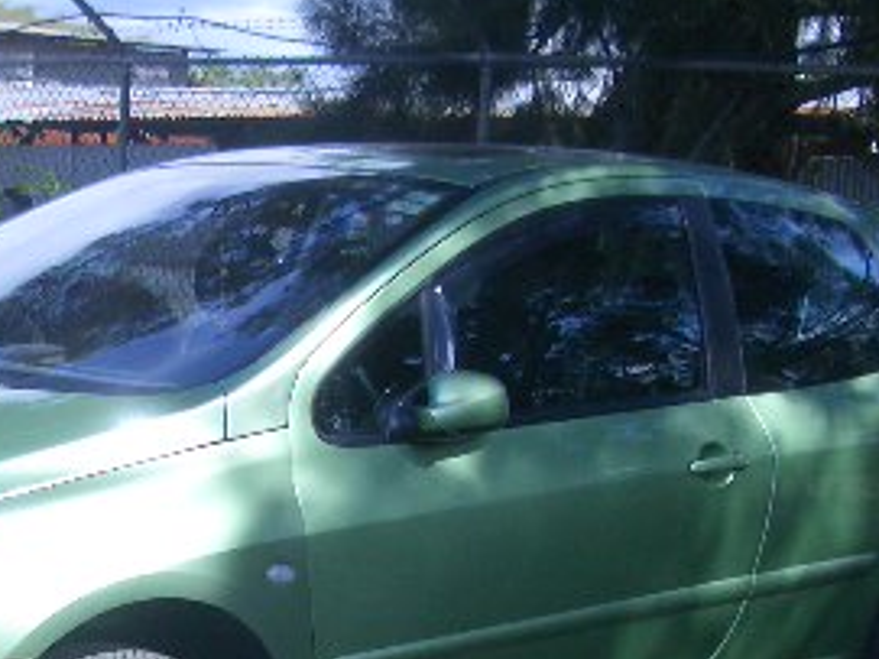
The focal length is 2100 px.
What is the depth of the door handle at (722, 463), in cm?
444.4
